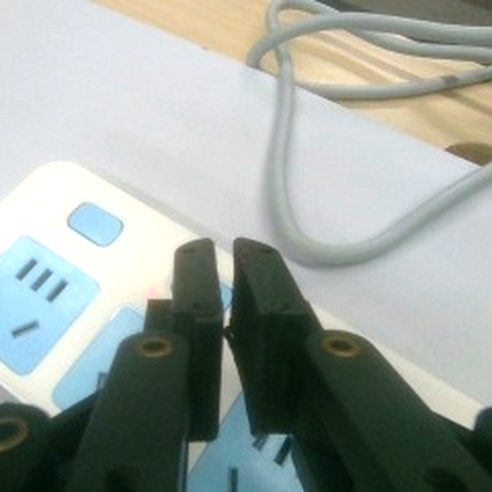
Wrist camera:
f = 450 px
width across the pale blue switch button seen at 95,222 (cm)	1
